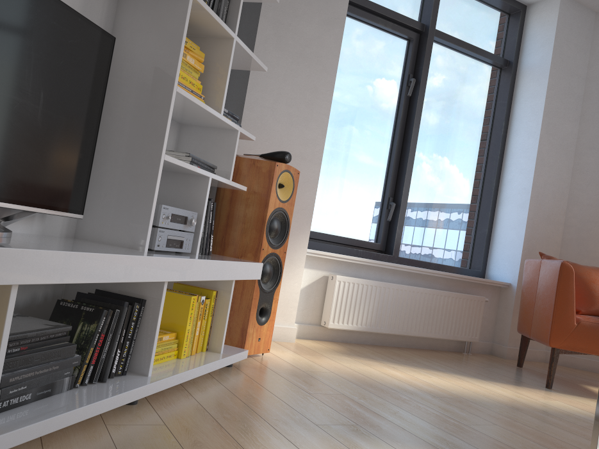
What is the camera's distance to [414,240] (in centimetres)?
464

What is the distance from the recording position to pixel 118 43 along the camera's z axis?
82.4 inches

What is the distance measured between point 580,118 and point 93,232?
14.0 feet

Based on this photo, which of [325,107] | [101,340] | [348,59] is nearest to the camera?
[101,340]

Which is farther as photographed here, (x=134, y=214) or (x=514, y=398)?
(x=514, y=398)

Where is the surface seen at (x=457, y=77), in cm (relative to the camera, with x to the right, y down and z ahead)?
(133, -124, 478)

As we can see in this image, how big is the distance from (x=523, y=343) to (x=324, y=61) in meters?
2.48

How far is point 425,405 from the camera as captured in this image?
8.34ft

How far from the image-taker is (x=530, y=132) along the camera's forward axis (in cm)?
469

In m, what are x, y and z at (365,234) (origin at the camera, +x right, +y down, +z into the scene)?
(0.51, 0.08, 4.41)

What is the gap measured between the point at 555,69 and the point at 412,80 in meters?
1.24

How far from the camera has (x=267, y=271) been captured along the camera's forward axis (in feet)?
9.58

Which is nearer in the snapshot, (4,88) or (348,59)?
(4,88)

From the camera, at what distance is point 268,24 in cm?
344

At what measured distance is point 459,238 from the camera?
16.0ft

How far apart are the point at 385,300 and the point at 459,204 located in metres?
1.34

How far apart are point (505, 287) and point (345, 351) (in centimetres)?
175

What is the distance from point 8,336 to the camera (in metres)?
1.30

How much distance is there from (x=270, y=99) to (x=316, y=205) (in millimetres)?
998

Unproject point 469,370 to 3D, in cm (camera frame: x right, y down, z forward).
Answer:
(110, 95, 369)

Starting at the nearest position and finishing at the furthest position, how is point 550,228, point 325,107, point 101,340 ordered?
point 101,340
point 325,107
point 550,228

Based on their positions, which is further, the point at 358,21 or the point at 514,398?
the point at 358,21

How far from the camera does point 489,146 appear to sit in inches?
196
